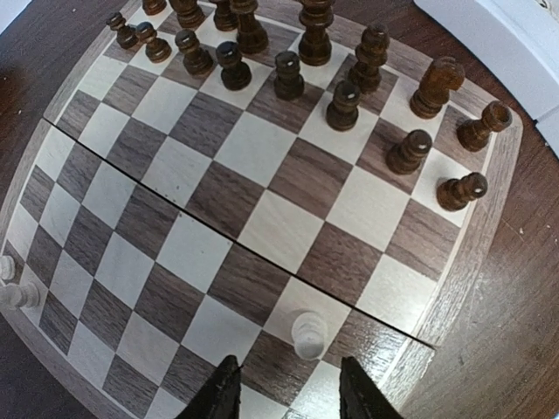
Operator: The surface at (228,188) is how far from the camera?
Robot: It's 5.4 inches away.
Operator: Length of the straight line joining the surface at (293,367) and the surface at (154,107)?
Robot: Roughly 6.0 inches in a straight line.
Operator: Ranking the surface at (154,107) and the surface at (347,398) by distance from the camera, which comes out farther?
Robot: Farther: the surface at (154,107)
